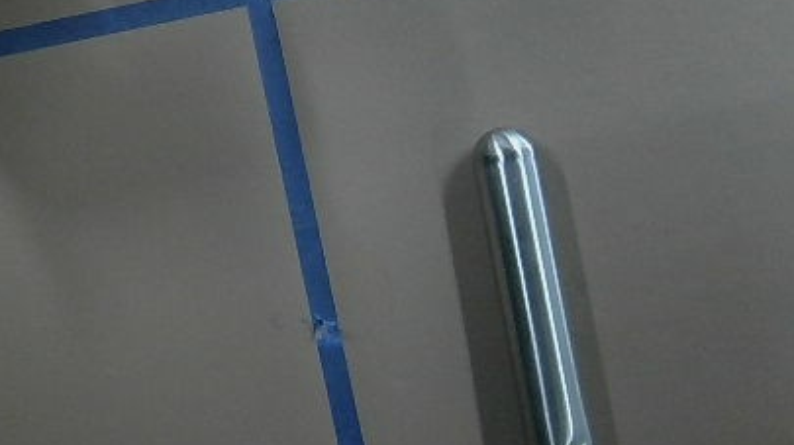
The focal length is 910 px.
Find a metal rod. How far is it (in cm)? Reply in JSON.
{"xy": [508, 159], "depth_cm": 33.5}
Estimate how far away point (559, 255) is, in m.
0.35
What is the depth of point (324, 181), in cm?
35.1
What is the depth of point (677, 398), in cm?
35.1
